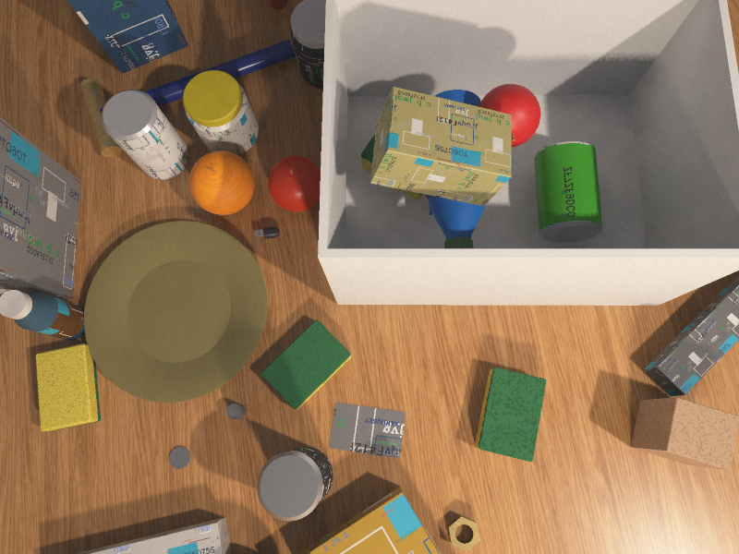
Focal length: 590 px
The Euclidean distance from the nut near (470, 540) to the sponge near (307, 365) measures 27.2 centimeters.
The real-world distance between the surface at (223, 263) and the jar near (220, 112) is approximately 18.7 centimeters.
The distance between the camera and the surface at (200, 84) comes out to 72.4 centimeters.
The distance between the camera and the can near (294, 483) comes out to 58.4 centimeters.
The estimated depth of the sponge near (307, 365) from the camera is 70.9 centimeters.
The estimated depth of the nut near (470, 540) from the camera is 66.6 centimeters.
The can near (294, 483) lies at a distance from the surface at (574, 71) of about 59.8 centimeters.
